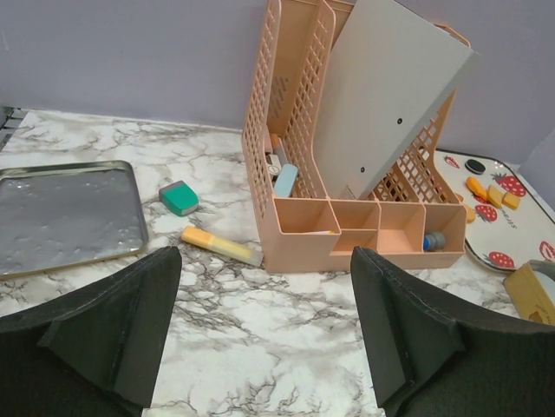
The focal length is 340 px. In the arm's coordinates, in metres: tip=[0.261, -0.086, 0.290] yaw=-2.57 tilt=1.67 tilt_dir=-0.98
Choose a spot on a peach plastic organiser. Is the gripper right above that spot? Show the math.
Peach plastic organiser: at (413, 203)
Where the gripper would land: below the picture
Gap right in the picture ≈ 0.261 m
Gap up in the picture ≈ 0.290 m
Picture right, in the arm's axes = (cos(yaw), sin(yaw)) = (cos(-2.57), sin(-2.57)) = (-0.841, -0.541)
Picture up, in the arm's axes = (-sin(yaw), cos(yaw)) = (0.541, -0.841)
Move = gap right × picture right + gap up × picture up = 0.261 × (-0.841, -0.541) + 0.290 × (0.541, -0.841) = (-0.063, -0.385) m
Target = tip + move = (0.261, -0.086) + (-0.063, -0.385) = (0.198, -0.471) m
Distance to move = √((-0.063)² + (-0.385)²) = 0.390 m
Lined up (within 0.02 m)? 0.390 ≥ 0.02, so no
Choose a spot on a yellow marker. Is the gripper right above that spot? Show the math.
Yellow marker: at (195, 236)
Where the gripper would land: below the picture
Gap right in the picture ≈ -0.055 m
Gap up in the picture ≈ 0.222 m
Picture right, in the arm's axes = (cos(yaw), sin(yaw)) = (cos(-2.57), sin(-2.57)) = (-0.841, -0.541)
Picture up, in the arm's axes = (-sin(yaw), cos(yaw)) = (0.541, -0.841)
Move = gap right × picture right + gap up × picture up = -0.055 × (-0.841, -0.541) + 0.222 × (0.541, -0.841) = (0.166, -0.157) m
Target = tip + move = (0.261, -0.086) + (0.166, -0.157) = (0.427, -0.243) m
Distance to move = √(0.166² + (-0.157)²) = 0.228 m
Lined up (within 0.02 m)? 0.228 ≥ 0.02, so no
